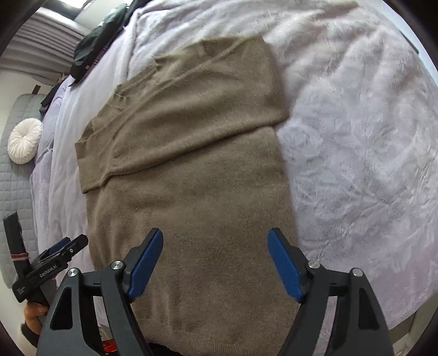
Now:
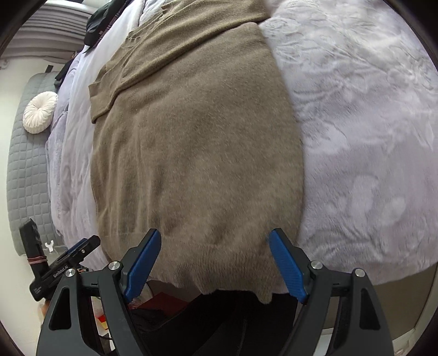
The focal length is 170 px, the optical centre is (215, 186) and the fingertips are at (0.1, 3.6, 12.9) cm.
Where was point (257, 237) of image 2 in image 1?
[262, 342]
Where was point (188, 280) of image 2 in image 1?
out of view
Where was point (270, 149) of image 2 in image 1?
[275, 289]
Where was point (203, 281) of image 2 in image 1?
out of view
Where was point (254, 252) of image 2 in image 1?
[260, 349]
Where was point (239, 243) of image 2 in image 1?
[248, 344]
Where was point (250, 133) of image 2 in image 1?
[260, 276]
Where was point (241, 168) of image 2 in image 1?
[251, 299]
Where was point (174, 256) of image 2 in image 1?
[197, 346]
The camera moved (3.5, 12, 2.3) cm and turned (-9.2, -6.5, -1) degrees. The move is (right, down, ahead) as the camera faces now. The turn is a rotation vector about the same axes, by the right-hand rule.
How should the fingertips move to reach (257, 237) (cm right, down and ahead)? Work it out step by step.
Same point in image 1: (262, 342)
Lens distortion: too large to triangulate
Depth: about 13.4 cm
Right of the camera: about 3.5 cm
Down from the camera: about 4.2 cm
Offset = (right, down, depth) - fingertips = (3.5, 4.2, 13.4) - (0.1, 3.6, 12.9) = (3.4, 0.6, 0.5) cm
Between the fingers? maybe
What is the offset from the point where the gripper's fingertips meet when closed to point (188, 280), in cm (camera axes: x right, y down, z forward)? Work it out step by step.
Same point in image 1: out of view, so can't triangulate
Depth: about 16.5 cm
Right of the camera: about -3.0 cm
Down from the camera: about 10.3 cm
Offset = (right, down, depth) - fingertips = (-3.0, 10.3, 16.5) - (0.1, 3.6, 12.9) = (-3.1, 6.7, 3.6) cm
Between the fingers? no
